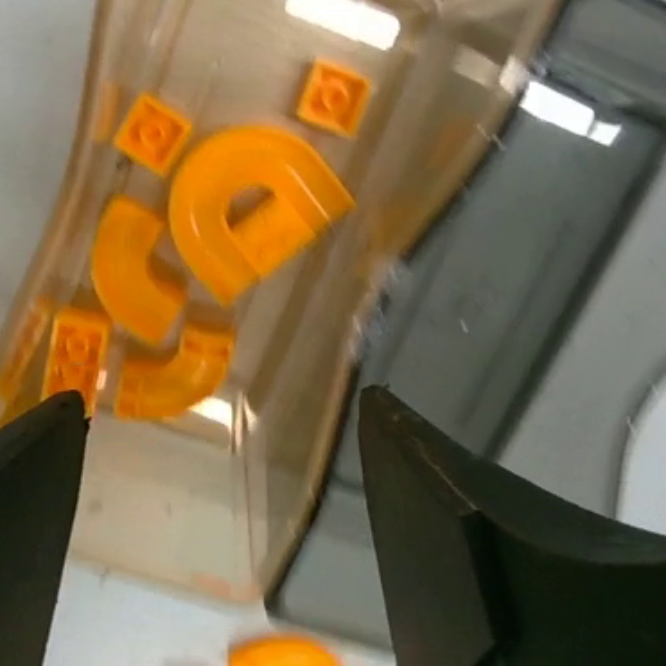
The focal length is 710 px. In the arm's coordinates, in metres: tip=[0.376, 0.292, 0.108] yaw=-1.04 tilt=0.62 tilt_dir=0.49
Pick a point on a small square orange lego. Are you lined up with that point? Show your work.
Small square orange lego: pixel (336, 94)
Spot straight below the gripper: (223, 324)
Error right in the image ≈ 0.031 m
Error up in the image ≈ 0.065 m
Image right, in the arm's axes = (cos(yaw), sin(yaw)) = (cos(-1.04), sin(-1.04)) = (0.506, -0.862)
Image up, in the arm's axes = (-sin(yaw), cos(yaw)) = (0.862, 0.506)
Move = error right · image right + error up · image up = 0.031 · (0.506, -0.862) + 0.065 · (0.862, 0.506) = (0.072, 0.006) m
New position = tip + move = (0.376, 0.292) + (0.072, 0.006) = (0.448, 0.298) m
Distance to move = √(0.072² + 0.006²) = 0.072 m
Lined up (within 0.02 m)? 0.072 ≥ 0.02, so no
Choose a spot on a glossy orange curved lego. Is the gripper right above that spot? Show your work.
Glossy orange curved lego: pixel (228, 255)
Spot straight below the gripper: (223, 324)
Error right in the image ≈ 0.002 m
Error up in the image ≈ 0.022 m
Image right, in the arm's axes = (cos(yaw), sin(yaw)) = (cos(-1.04), sin(-1.04)) = (0.506, -0.862)
Image up, in the arm's axes = (-sin(yaw), cos(yaw)) = (0.862, 0.506)
Move = error right · image right + error up · image up = 0.002 · (0.506, -0.862) + 0.022 · (0.862, 0.506) = (0.020, 0.009) m
New position = tip + move = (0.376, 0.292) + (0.020, 0.009) = (0.396, 0.301) m
Distance to move = √(0.020² + 0.009²) = 0.022 m
Lined up (within 0.02 m)? 0.022 ≥ 0.02, so no
